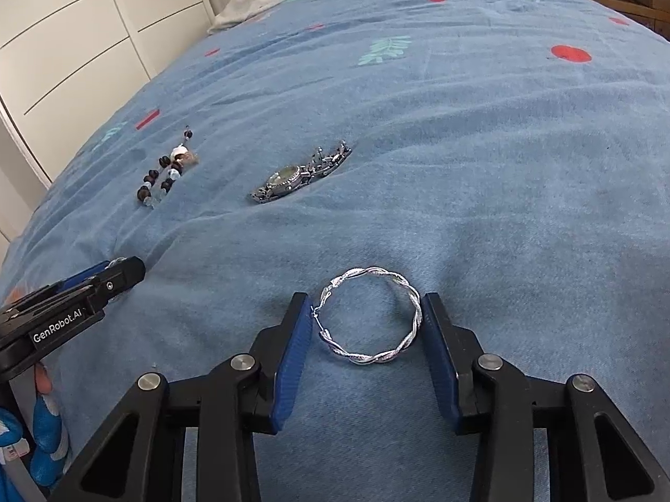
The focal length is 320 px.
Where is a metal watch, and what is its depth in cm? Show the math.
Position in the image: (290, 177)
Edge pixels: (254, 199), (348, 147)
Size in the image = √((348 - 254)² + (199 - 147)²) = 107 px
True size ≈ 6.6 cm
Distance from the camera = focal length × true size / size in the image = 320 × 6.6 / 107 = 19.7 cm
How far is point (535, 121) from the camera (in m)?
0.17
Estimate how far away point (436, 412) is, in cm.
8.6
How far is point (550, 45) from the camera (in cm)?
26.5
